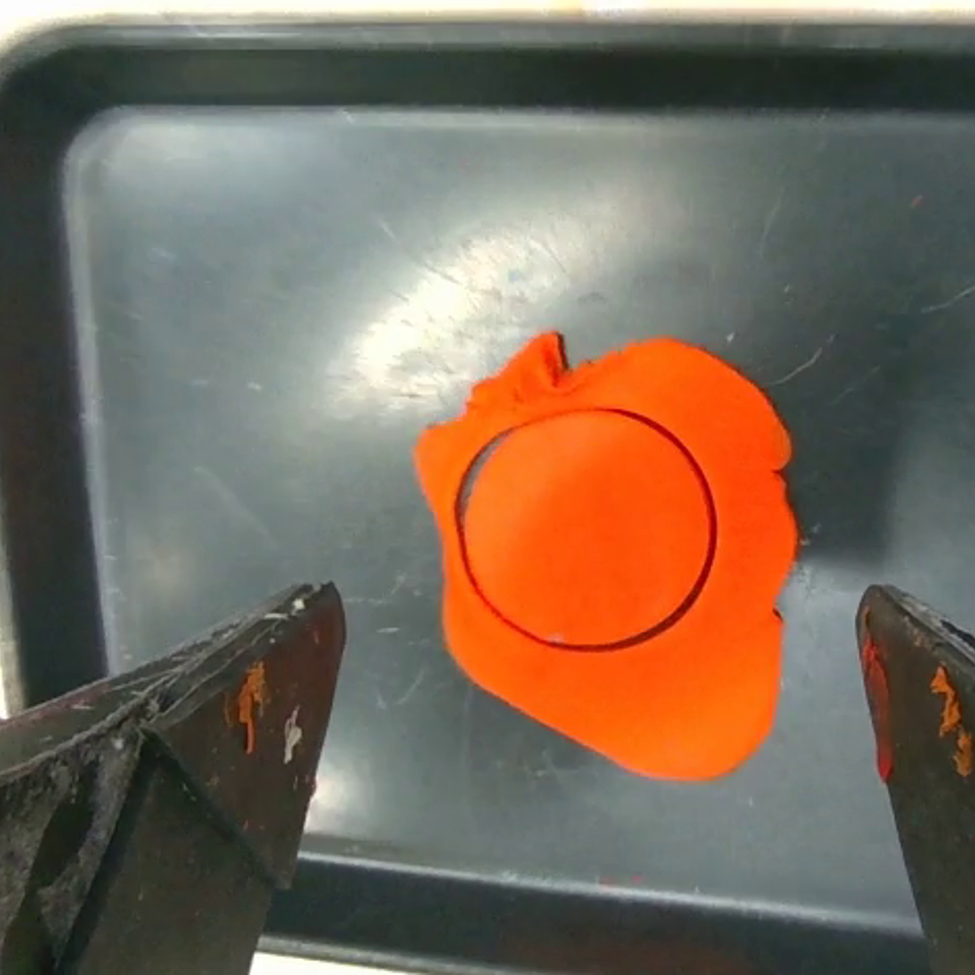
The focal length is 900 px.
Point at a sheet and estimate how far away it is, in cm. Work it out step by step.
Location: (649, 707)
Endpoints: (589, 748), (616, 352)
Size in pixels = √((616 - 589)² + (748 - 352)²) = 397 px
Real size ≈ 10.7 cm
Depth = focal length · real size / size in pixels = 900 · 10.7 / 397 = 24.3 cm
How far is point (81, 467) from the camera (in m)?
0.249
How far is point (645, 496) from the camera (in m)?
0.227
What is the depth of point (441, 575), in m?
0.243
